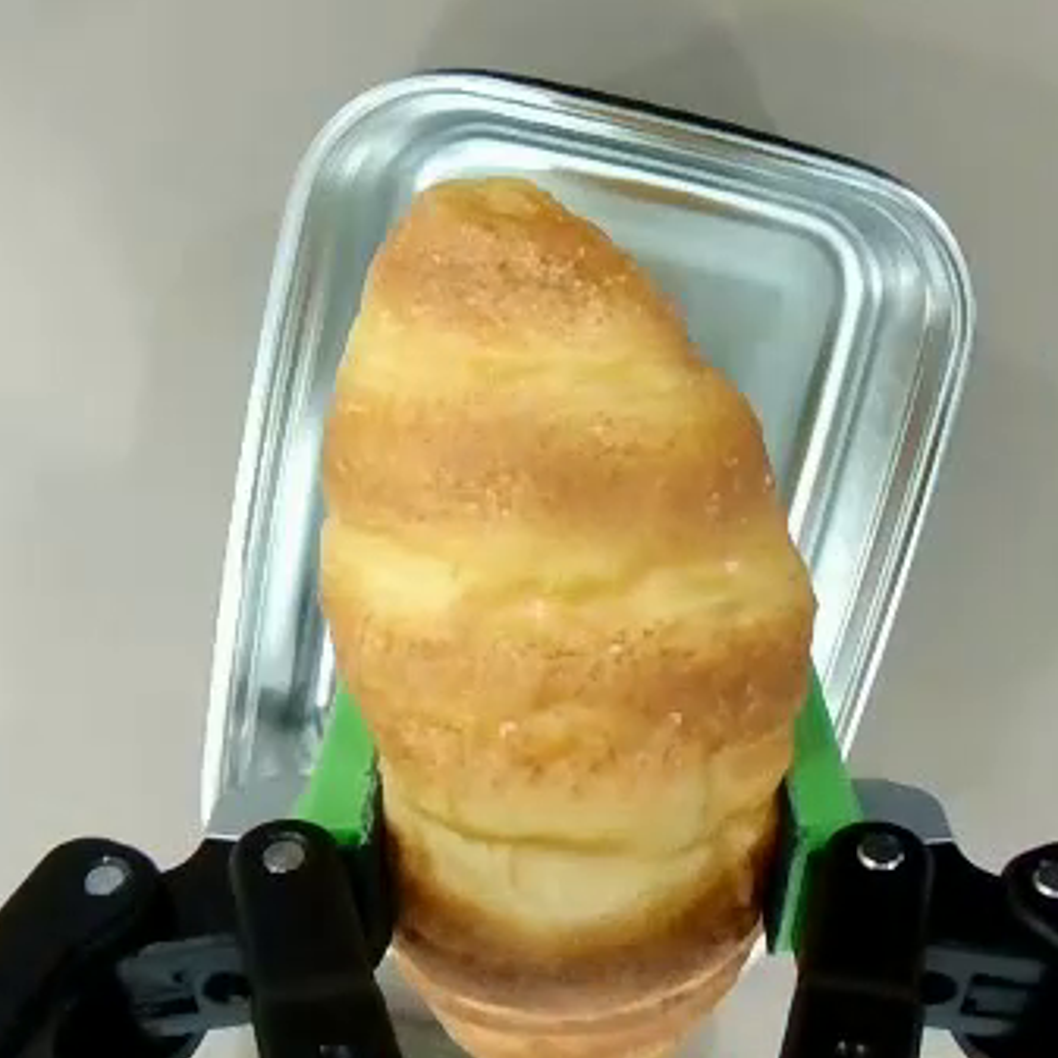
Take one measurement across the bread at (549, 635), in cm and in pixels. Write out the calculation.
Real size ≈ 4.8 cm
Edges: (342, 679), (809, 581)
Size in the image = √((809 - 342)² + (679 - 581)²) = 477 px
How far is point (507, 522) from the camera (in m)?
0.100
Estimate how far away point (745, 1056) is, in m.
0.299
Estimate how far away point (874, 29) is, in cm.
24.1
